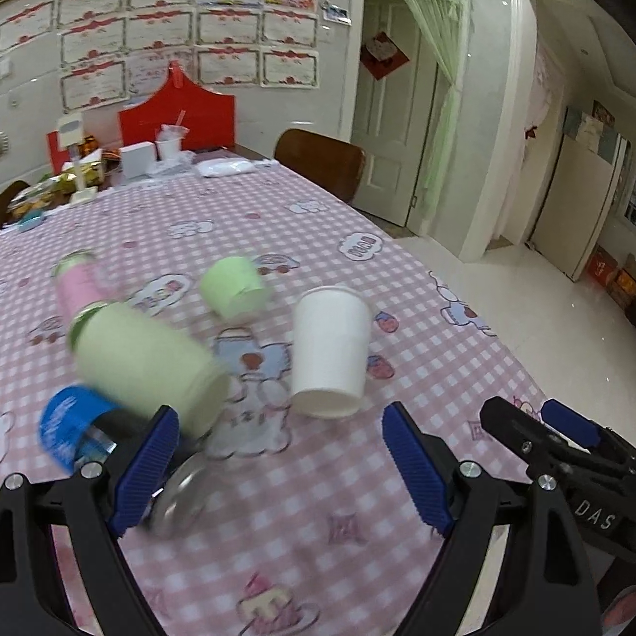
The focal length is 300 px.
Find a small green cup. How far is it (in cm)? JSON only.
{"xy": [232, 286], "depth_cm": 27.1}
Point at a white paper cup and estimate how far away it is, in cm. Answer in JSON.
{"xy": [330, 350], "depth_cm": 21.1}
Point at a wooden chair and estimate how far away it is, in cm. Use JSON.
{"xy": [320, 159], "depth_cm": 78.4}
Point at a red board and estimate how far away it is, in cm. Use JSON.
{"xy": [178, 122], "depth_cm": 72.3}
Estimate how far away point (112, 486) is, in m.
0.066
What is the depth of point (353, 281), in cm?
36.8
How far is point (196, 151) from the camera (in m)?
0.904
